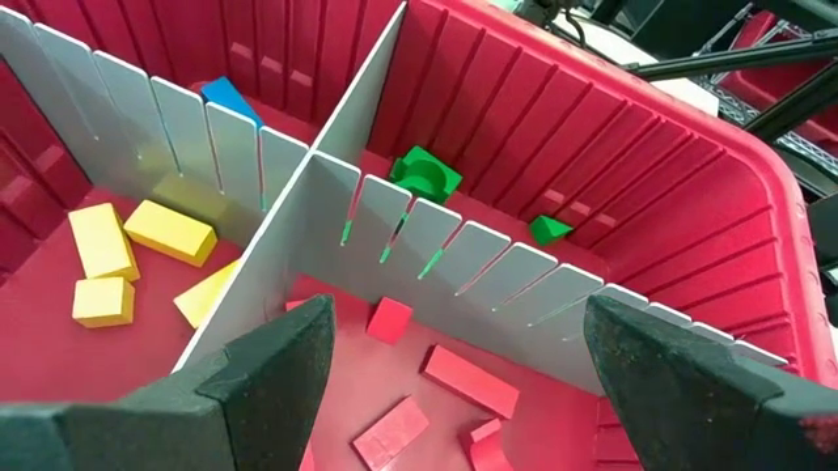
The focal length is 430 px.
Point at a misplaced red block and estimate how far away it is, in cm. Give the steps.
Position in the image: (390, 315)
Edges: (373, 313), (405, 329)
Apparent size = sqrt((405 - 373)^2 + (329 - 313)^2) = 36 px
Actual size ≈ 3.2 cm
Depth = focal length * actual size / apparent size = 430 * 3.2 / 36 = 38.2 cm
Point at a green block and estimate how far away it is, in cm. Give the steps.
Position in the image: (423, 175)
Edges: (399, 160), (450, 194)
Apparent size = sqrt((450 - 399)^2 + (194 - 160)^2) = 61 px
Actual size ≈ 6.4 cm
Depth = focal length * actual size / apparent size = 430 * 6.4 / 61 = 45.1 cm
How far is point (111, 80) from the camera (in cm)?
24.3
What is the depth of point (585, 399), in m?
0.427
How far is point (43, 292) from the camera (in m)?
0.332
